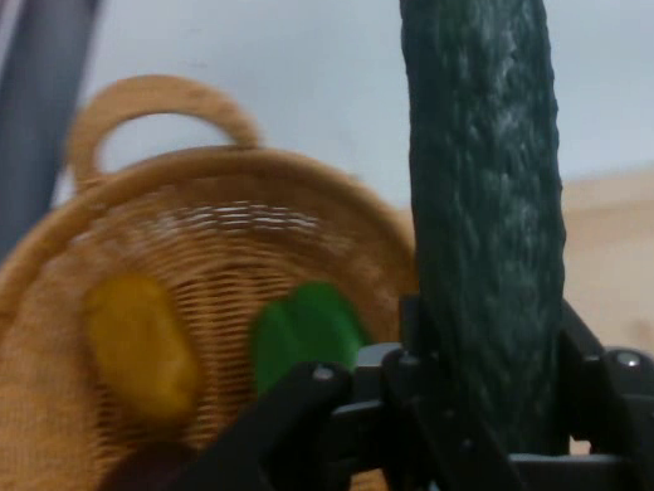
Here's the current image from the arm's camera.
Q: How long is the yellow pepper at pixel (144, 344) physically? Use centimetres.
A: Around 8.6 cm
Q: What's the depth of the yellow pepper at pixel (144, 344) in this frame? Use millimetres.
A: Around 396 mm
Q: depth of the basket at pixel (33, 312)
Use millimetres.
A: Around 425 mm
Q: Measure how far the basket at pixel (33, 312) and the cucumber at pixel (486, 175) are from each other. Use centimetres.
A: Around 35.7 cm
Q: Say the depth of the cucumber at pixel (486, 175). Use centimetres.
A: Around 14.0 cm
